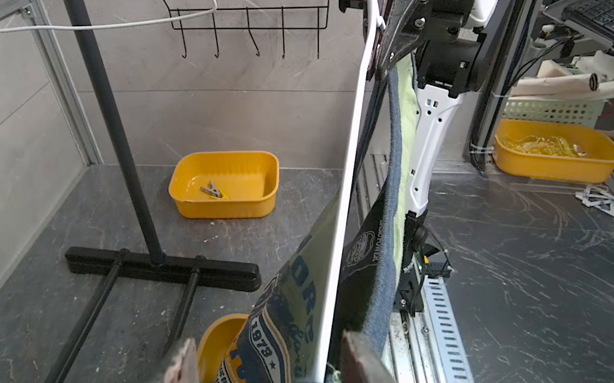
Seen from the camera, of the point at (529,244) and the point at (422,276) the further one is the point at (529,244).
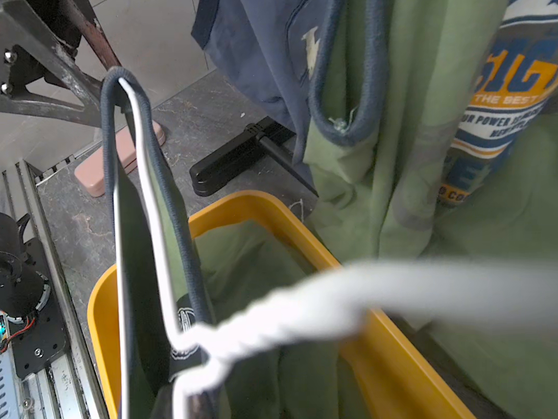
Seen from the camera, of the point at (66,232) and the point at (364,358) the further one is the point at (66,232).
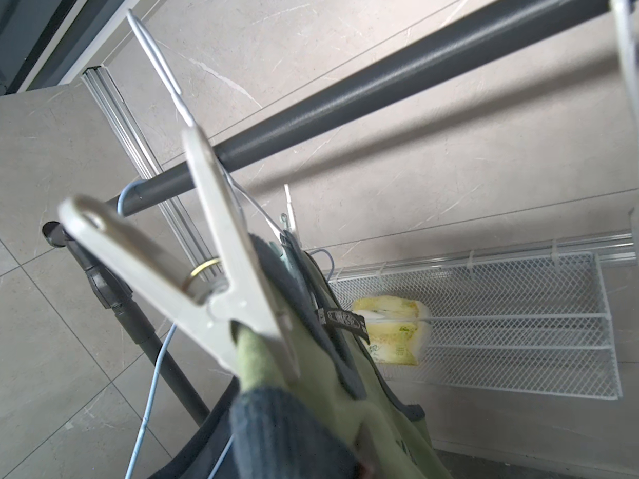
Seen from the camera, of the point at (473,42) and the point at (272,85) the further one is the point at (272,85).
